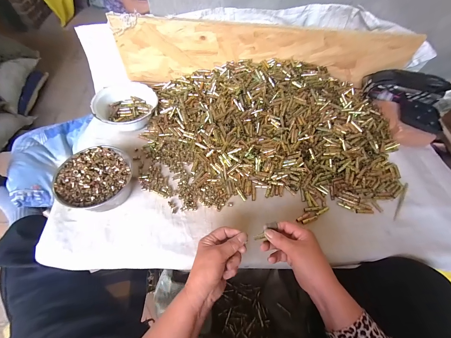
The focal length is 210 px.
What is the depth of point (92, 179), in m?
0.465
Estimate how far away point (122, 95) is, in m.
0.606
